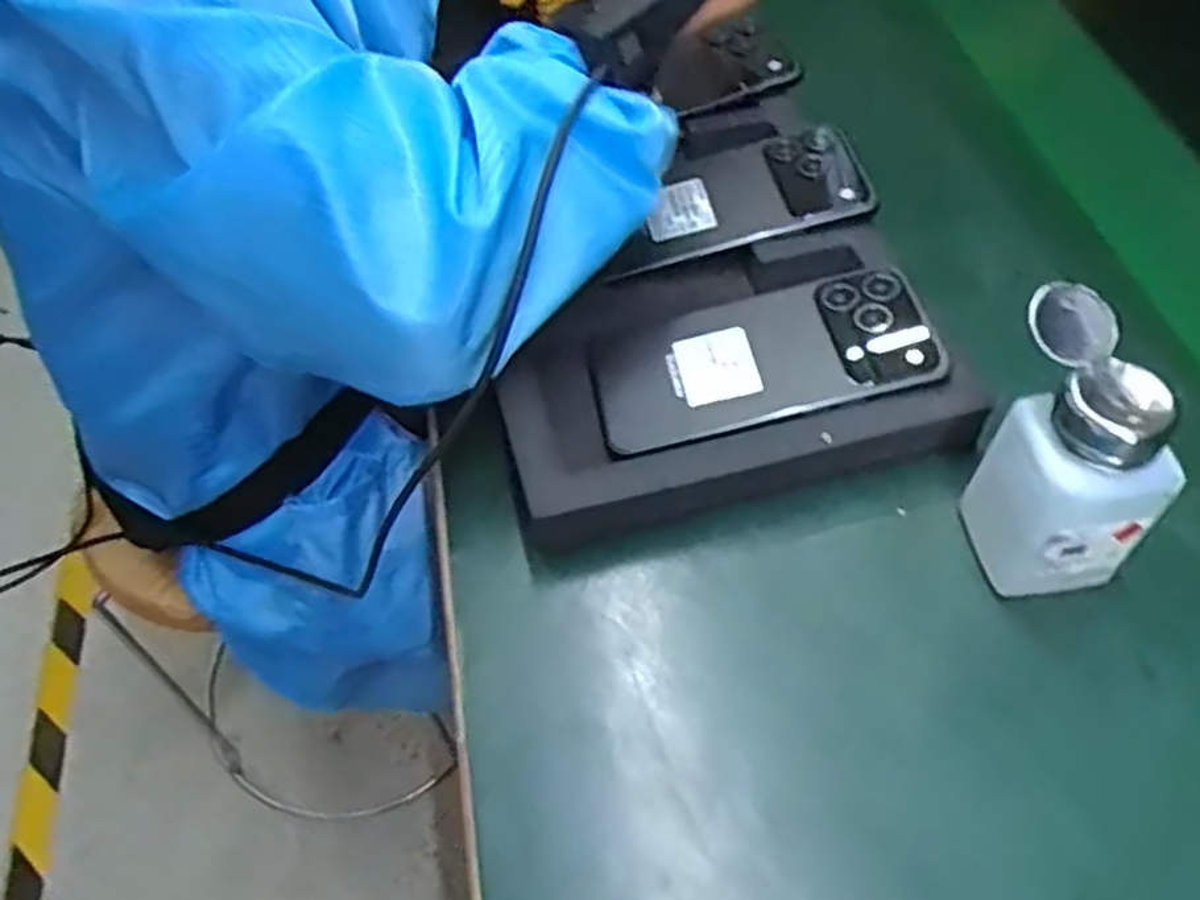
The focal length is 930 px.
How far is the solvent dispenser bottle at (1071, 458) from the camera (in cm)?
37.5
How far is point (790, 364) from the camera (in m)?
0.444
